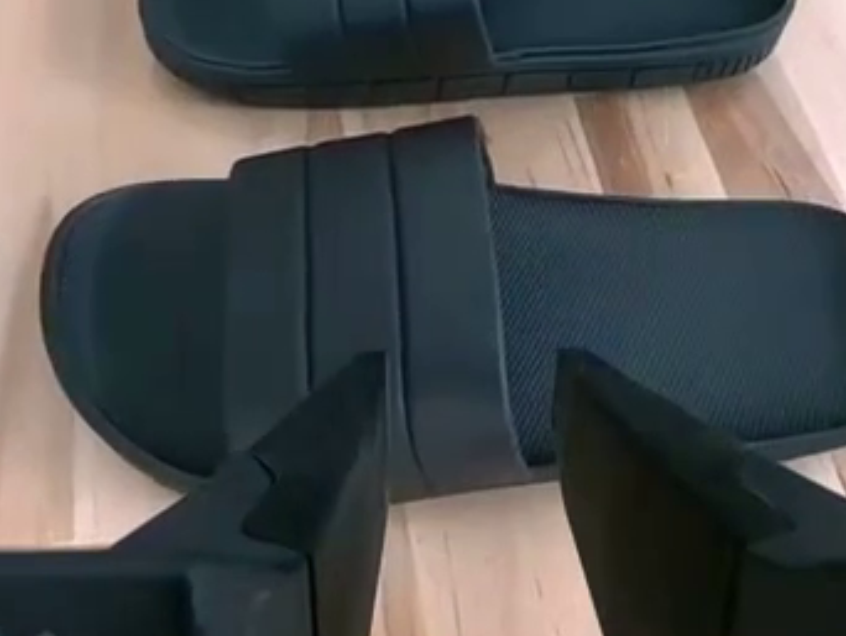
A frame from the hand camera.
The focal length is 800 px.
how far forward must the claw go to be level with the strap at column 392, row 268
Around 8.9 centimetres
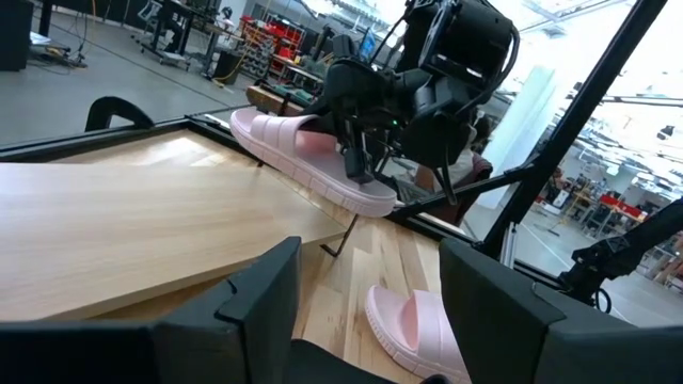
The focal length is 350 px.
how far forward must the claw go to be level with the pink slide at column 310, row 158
Around 30.4 centimetres
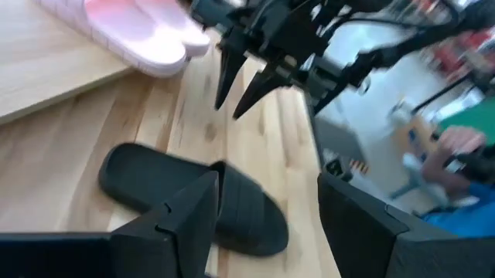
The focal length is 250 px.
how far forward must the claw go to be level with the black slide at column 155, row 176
Around 17.6 centimetres
